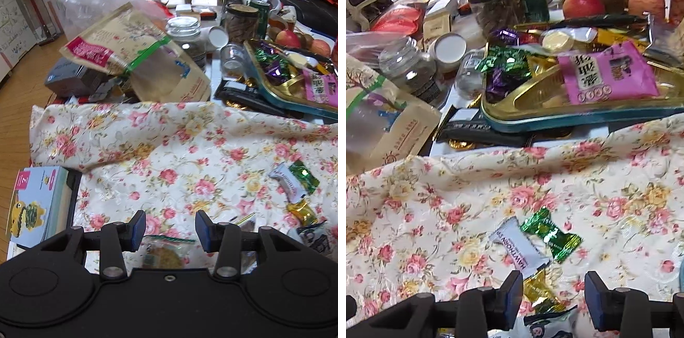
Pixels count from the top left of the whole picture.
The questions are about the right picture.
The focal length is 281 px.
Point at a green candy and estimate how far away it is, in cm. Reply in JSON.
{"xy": [550, 232], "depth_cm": 27.0}
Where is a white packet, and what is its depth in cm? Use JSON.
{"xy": [517, 250], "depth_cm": 26.7}
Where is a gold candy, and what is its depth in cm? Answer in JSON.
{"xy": [539, 293], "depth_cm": 24.3}
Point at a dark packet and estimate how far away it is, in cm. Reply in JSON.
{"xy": [555, 334], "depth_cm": 21.8}
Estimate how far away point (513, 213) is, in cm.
30.0
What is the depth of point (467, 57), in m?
0.36
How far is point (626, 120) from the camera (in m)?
0.30
